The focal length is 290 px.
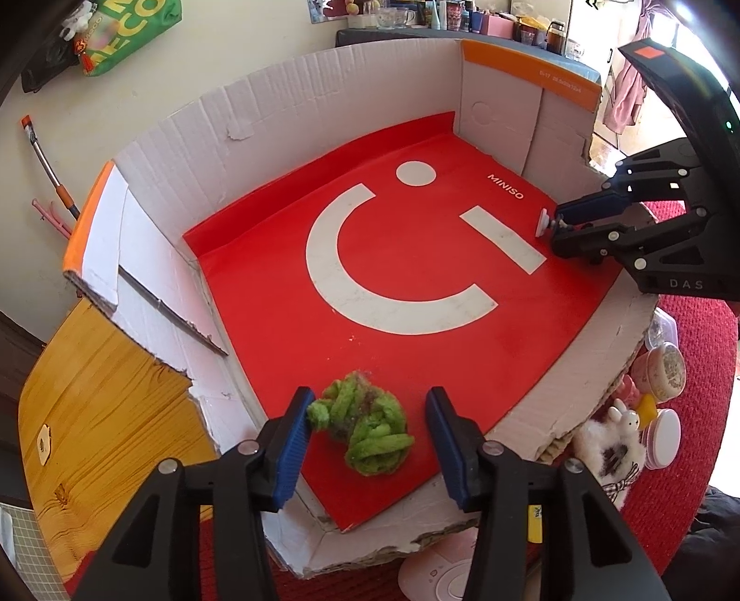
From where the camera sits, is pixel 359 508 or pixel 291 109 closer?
pixel 359 508

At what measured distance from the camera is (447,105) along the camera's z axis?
21.7 cm

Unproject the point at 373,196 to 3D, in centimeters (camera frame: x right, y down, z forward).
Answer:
(0.2, -7.9, 20.7)

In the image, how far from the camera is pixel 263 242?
19.1 centimetres

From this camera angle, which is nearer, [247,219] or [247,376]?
[247,376]

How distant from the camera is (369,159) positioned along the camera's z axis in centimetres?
22.1

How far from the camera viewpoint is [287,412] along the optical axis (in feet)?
0.317

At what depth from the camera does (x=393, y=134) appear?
0.711ft

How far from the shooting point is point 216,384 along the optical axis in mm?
118

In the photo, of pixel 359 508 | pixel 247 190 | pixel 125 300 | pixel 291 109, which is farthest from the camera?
pixel 247 190

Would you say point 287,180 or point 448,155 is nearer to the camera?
point 287,180

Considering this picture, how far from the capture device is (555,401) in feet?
0.337

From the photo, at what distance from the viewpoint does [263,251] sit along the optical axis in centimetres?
18.7

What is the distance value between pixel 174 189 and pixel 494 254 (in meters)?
0.211

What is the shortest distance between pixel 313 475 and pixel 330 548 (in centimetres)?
3.9

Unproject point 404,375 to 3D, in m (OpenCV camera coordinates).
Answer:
(0.017, 0.037, 0.137)

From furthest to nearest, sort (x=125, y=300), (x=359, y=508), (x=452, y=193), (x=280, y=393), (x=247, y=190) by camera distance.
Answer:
(x=452, y=193), (x=247, y=190), (x=280, y=393), (x=359, y=508), (x=125, y=300)

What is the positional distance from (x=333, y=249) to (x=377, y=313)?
0.055 m

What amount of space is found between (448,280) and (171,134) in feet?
0.627

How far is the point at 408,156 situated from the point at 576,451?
0.813ft

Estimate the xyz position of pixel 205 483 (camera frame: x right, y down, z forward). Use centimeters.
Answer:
(-4.8, 5.2, 6.0)

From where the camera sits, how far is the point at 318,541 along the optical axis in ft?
0.286

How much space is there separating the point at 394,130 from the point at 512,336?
0.619 feet
